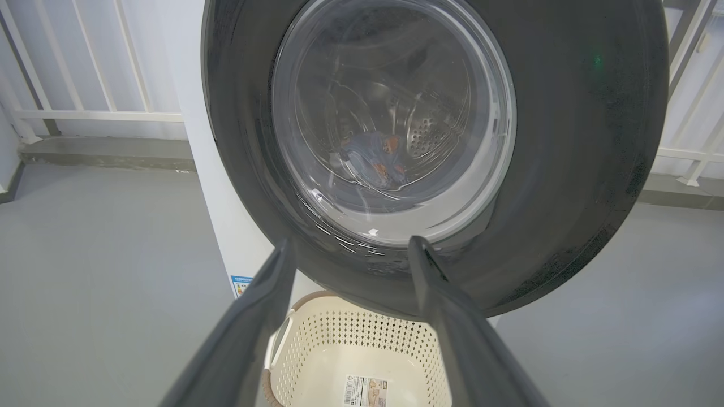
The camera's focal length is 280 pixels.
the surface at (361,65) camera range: 0.369 metres
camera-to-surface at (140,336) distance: 0.541 metres
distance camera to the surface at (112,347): 0.515 metres
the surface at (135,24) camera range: 0.934 metres
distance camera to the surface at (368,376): 0.496 metres
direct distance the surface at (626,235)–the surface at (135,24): 1.871 metres
